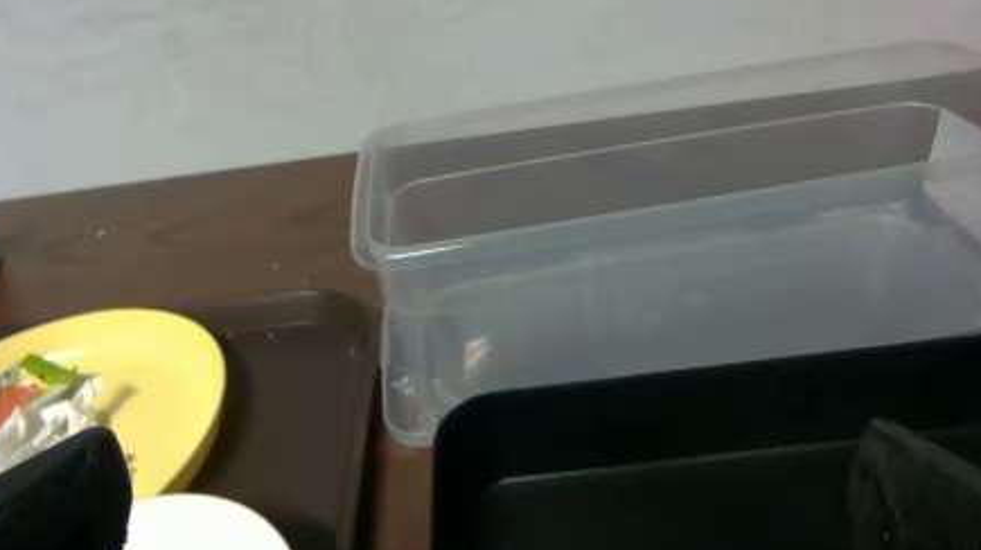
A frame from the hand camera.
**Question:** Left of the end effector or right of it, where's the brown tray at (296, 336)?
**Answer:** left

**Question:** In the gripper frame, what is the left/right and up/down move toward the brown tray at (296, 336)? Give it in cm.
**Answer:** left: 10.1 cm and down: 15.7 cm

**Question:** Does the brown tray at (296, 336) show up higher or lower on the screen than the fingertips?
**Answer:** higher

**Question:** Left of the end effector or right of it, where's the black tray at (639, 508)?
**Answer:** right

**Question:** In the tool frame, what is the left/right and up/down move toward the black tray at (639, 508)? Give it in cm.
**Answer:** right: 6.4 cm and down: 14.9 cm

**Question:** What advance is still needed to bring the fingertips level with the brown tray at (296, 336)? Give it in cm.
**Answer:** 27.3 cm

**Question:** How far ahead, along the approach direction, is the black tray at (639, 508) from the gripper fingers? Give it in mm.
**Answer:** 142 mm

